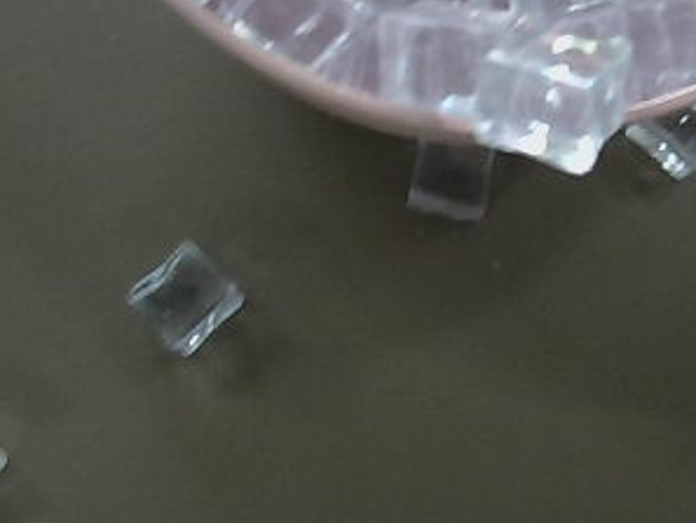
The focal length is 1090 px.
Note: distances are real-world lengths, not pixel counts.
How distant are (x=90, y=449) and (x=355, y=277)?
0.083 metres

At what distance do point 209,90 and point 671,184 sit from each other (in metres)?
0.137

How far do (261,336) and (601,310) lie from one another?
0.313 feet

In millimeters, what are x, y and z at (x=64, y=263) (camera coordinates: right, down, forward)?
(-77, 0, 307)

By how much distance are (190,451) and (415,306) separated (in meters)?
0.071

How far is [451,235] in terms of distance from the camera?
30.9 centimetres

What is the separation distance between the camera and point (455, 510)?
0.958ft

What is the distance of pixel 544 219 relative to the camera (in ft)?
1.019

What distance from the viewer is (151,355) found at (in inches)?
11.84

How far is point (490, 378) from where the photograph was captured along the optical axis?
0.300 meters

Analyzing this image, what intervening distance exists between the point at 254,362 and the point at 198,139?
66 mm

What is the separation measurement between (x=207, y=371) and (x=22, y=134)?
8.6cm

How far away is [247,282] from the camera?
0.305 meters

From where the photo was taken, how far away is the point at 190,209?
310 millimetres

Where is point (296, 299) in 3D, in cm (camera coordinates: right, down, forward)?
(-1.4, 1.0, 30.4)

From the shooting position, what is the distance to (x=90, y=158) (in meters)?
0.314

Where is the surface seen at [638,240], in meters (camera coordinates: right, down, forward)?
(0.084, -0.006, 0.310)

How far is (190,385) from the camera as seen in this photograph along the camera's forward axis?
0.299 m
